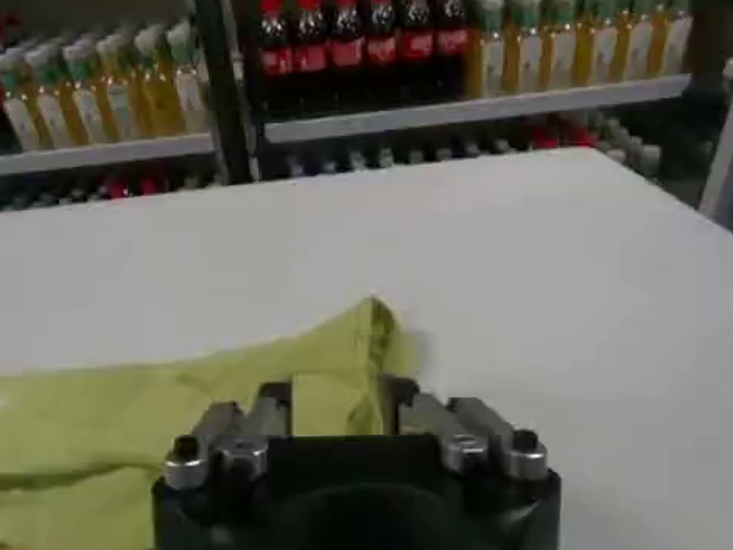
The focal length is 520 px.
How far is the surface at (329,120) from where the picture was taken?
1086mm
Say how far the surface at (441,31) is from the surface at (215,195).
679mm
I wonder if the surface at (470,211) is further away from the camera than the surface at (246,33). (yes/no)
No
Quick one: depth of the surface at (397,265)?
449mm
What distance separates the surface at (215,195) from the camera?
605mm
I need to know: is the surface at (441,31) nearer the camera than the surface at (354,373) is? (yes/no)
No
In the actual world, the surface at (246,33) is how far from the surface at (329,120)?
236mm
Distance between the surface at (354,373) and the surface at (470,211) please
265mm
